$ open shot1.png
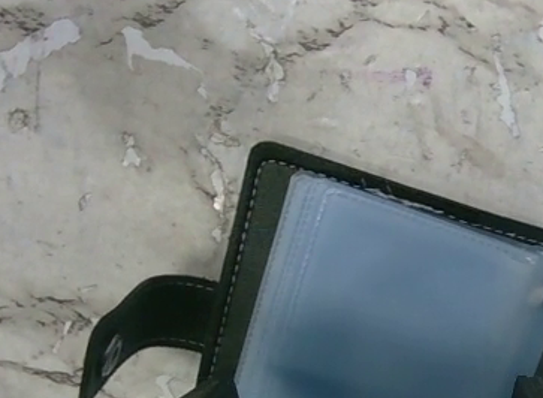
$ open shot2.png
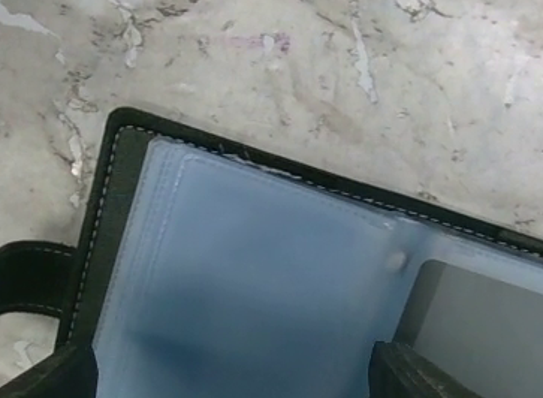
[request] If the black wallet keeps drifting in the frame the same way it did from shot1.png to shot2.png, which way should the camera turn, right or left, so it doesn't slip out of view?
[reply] left
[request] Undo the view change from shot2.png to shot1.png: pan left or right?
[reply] right
